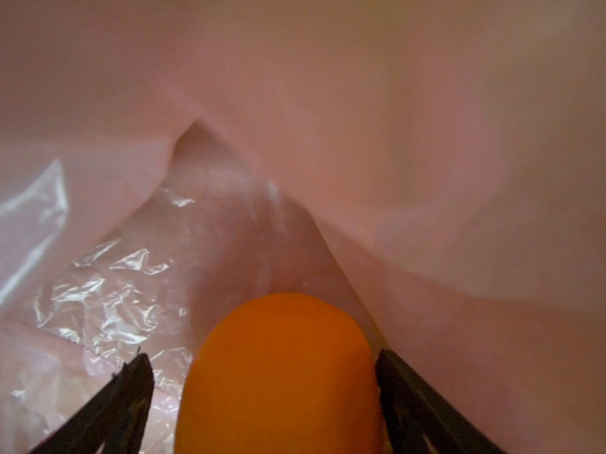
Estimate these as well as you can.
**Question:** How far the fingers are from the orange?
(A) 3.7 cm
(B) 13.3 cm
(C) 1.9 cm
(D) 7.0 cm
**Answer:** (C)

